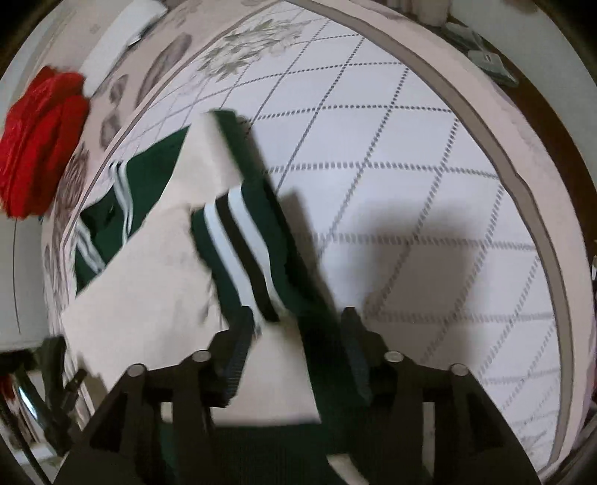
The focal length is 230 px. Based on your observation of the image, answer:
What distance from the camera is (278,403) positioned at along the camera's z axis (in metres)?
0.133

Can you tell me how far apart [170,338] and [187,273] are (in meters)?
0.060

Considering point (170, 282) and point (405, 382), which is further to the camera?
point (170, 282)

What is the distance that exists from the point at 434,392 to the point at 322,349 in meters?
0.070

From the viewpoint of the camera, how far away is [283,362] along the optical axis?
132 millimetres

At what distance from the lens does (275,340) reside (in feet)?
0.437

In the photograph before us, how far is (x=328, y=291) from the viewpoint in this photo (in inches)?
5.15

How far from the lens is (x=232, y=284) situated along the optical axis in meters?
0.143

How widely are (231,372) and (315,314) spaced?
0.060 metres

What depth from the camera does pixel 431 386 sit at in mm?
62

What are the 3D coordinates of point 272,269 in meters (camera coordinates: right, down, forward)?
(-0.013, 0.008, 0.125)

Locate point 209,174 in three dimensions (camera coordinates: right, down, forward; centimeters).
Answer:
(-6.1, -5.6, 14.7)

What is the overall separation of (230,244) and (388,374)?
0.108 metres

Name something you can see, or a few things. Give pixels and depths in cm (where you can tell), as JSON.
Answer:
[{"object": "checked bedspread", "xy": [392, 157]}, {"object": "jacket", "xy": [149, 283], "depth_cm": 16.7}]

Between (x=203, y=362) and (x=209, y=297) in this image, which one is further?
(x=209, y=297)

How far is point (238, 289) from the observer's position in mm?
141

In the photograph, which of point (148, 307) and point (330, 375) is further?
point (148, 307)

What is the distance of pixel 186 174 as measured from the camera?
0.159 metres
